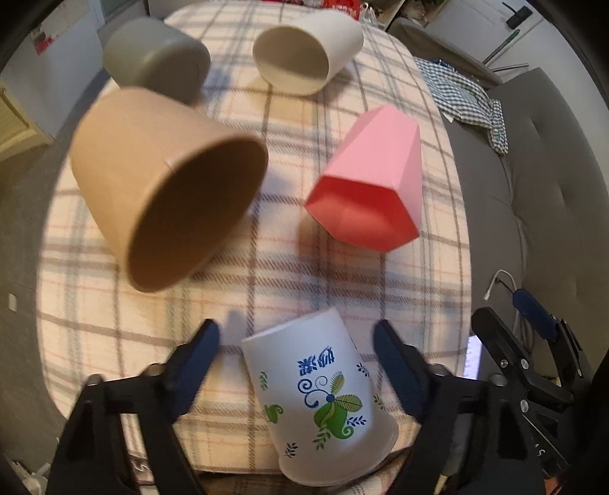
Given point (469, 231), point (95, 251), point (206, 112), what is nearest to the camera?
point (95, 251)

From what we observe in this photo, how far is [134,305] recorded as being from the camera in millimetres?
123

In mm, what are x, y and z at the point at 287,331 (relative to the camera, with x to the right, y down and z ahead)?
(-3, 29, 94)

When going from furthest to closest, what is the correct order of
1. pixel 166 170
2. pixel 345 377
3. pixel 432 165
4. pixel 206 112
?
pixel 432 165, pixel 206 112, pixel 345 377, pixel 166 170

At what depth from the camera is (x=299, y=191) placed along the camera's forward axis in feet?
0.514

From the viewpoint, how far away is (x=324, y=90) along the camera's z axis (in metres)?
0.177

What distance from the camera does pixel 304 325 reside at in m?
0.096

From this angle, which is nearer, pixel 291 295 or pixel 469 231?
pixel 291 295

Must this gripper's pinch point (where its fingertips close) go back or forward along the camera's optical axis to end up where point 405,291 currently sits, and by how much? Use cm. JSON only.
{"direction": "forward", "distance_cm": 3.3}

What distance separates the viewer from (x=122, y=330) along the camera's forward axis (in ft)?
0.388

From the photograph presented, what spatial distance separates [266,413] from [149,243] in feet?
0.361

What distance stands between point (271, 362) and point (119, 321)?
11.0 cm

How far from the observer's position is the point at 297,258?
0.150m

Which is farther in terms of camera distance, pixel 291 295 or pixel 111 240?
pixel 291 295

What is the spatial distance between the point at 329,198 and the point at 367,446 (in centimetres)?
13.1

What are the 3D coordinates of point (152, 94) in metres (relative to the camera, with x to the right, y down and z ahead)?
(-0.069, -0.079, 0.074)

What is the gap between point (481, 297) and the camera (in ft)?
1.437

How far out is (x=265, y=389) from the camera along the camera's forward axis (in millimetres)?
92

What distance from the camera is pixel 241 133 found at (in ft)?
0.242

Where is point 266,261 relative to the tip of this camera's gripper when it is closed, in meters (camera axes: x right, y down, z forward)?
(-0.018, -0.034, 0.015)

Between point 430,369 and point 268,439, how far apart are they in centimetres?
12.2

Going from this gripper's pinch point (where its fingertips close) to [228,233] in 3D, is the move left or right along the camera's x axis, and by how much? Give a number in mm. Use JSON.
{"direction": "left", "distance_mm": 41}

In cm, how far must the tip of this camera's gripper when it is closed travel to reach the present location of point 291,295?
2.0

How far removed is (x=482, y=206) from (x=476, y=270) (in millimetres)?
195

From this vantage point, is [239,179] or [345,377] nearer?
[345,377]

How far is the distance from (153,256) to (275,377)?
3.49 inches

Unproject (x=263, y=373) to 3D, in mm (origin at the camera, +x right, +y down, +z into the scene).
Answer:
(-14, 49, 93)
